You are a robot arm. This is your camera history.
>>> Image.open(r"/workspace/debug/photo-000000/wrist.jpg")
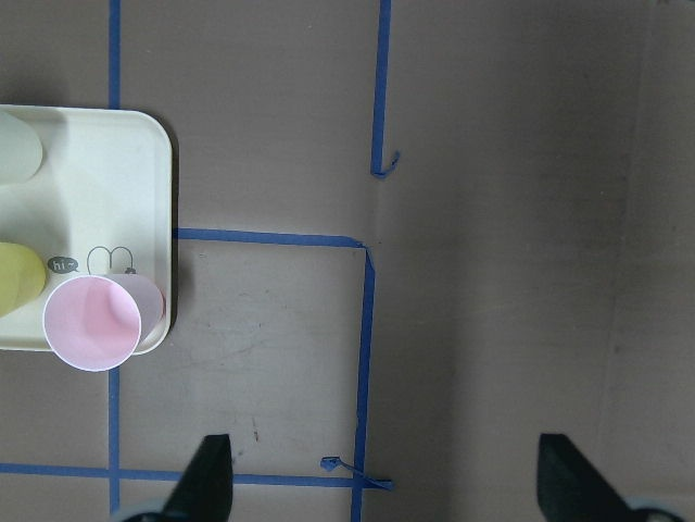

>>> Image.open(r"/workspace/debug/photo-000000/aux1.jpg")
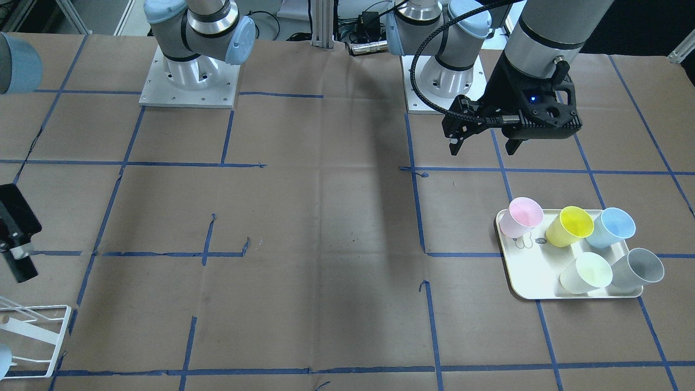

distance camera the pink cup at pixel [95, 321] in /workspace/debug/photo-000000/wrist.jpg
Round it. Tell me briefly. That's 45 centimeters.
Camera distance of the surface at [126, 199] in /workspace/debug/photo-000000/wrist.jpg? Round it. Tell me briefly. About 46 centimeters from the camera.
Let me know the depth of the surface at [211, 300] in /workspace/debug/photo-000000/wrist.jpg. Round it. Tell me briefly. I'd say 48 centimeters.
